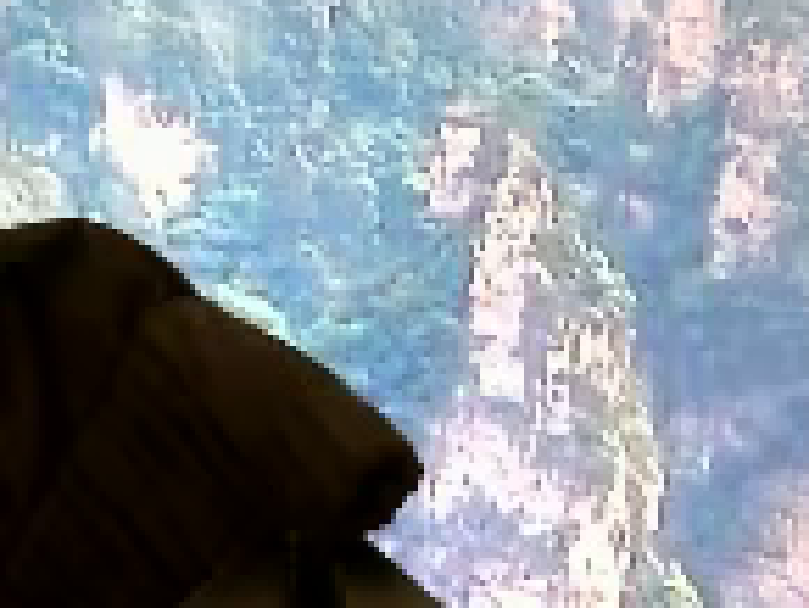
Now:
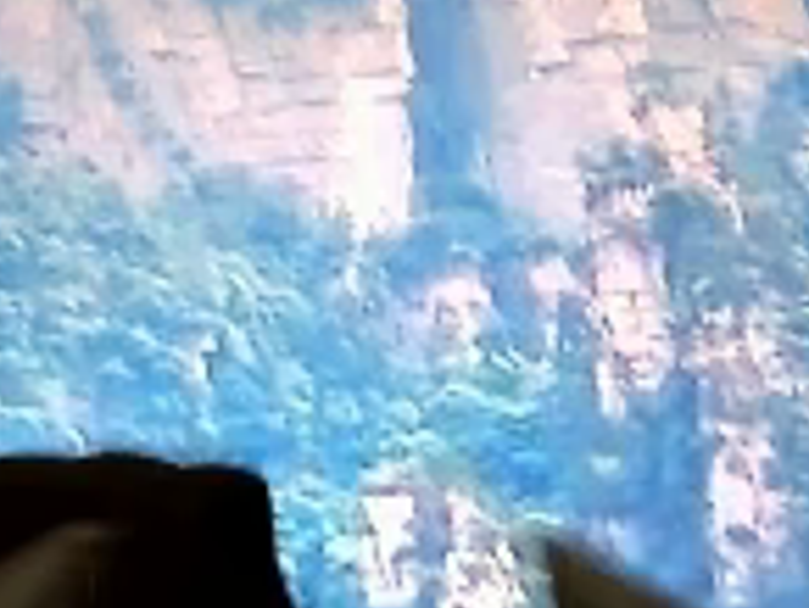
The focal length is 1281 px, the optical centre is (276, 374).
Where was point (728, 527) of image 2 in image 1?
[726, 217]
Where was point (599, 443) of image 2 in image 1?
[639, 135]
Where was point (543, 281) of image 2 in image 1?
[622, 11]
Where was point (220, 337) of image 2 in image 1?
out of view
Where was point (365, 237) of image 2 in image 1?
out of view
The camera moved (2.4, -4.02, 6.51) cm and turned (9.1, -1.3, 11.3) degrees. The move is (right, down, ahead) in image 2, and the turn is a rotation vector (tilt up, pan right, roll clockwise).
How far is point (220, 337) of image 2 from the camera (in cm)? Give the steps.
In image 1: out of view, so can't triangulate
Estimated depth ~ 28.7 cm
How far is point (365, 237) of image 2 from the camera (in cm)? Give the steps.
In image 1: out of view, so can't triangulate
Estimated depth ~ 29.6 cm
